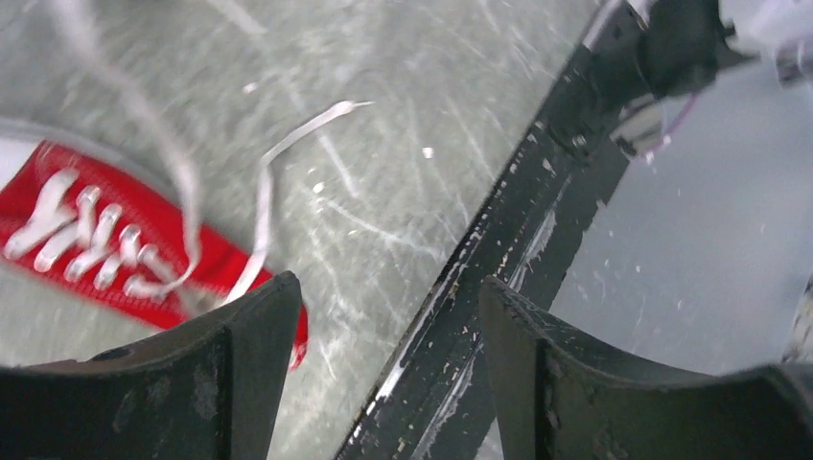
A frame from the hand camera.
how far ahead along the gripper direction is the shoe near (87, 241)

3 inches

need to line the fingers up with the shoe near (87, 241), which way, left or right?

Left

